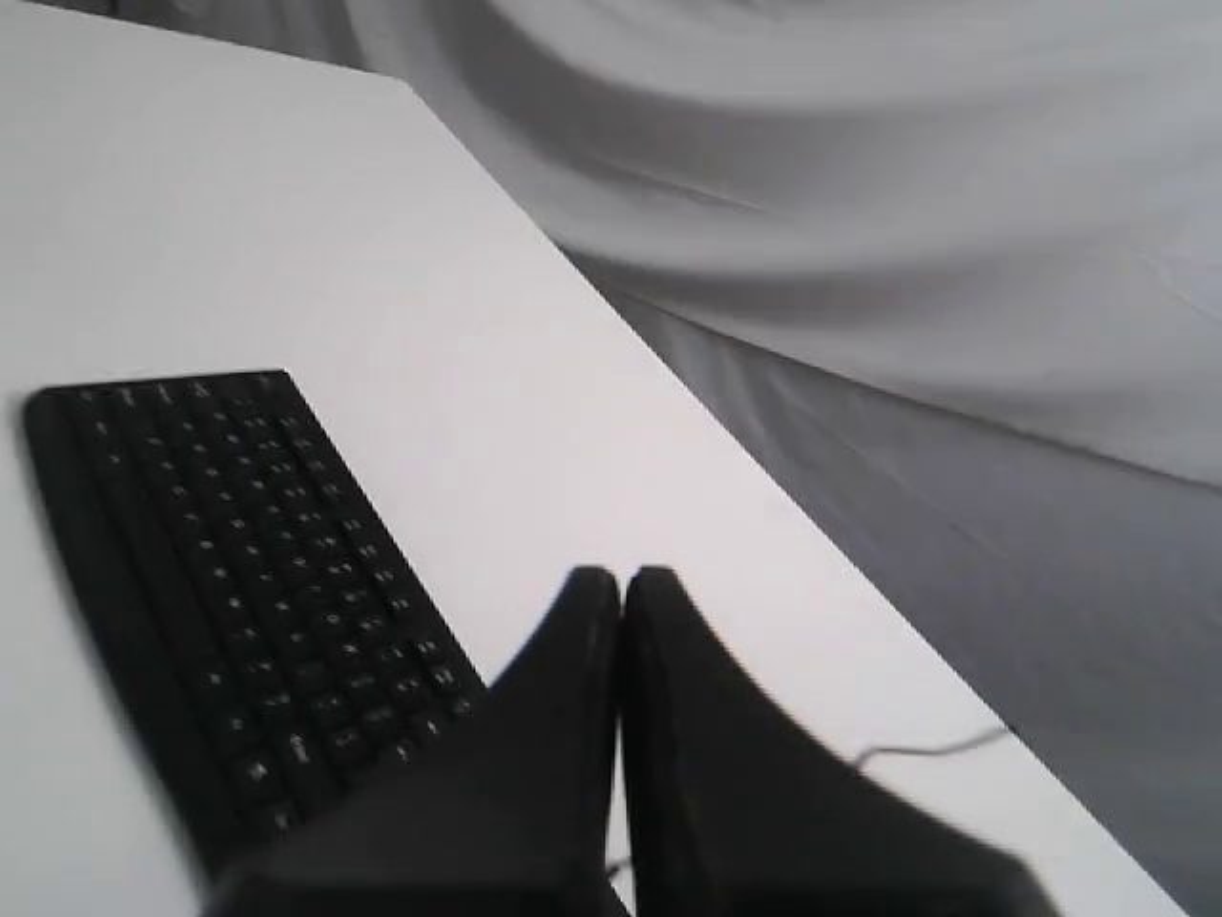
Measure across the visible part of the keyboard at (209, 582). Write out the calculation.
Physical span ~ 15.6 cm
Edge pixels: (99, 652), (359, 489)
Apparent span = sqrt((359 - 99)**2 + (652 - 489)**2) = 307 px
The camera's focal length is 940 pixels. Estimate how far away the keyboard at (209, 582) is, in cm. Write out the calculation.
Distance = focal length * physical span / apparent span = 940 * 15.6 / 307 = 47.8 cm
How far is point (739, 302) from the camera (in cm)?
137.8
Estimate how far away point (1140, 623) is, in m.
1.095
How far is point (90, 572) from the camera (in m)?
0.427
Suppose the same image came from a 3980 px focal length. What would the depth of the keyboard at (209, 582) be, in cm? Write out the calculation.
Distance = focal length * physical span / apparent span = 3980 * 15.6 / 307 = 202.2 cm
